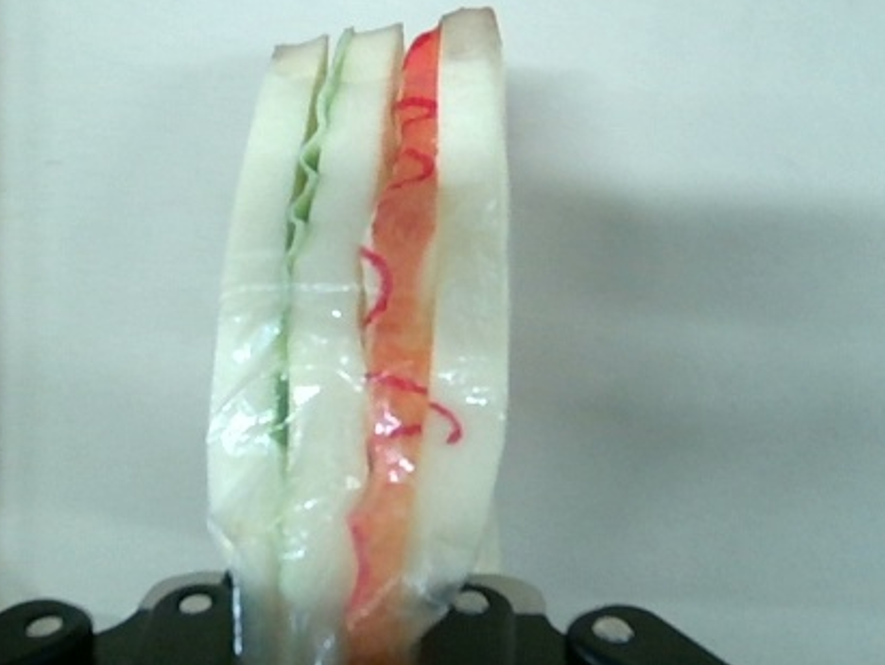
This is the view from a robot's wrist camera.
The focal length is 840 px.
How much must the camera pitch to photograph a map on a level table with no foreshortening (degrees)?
19 deg
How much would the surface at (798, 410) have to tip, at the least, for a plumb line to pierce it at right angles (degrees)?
0 deg
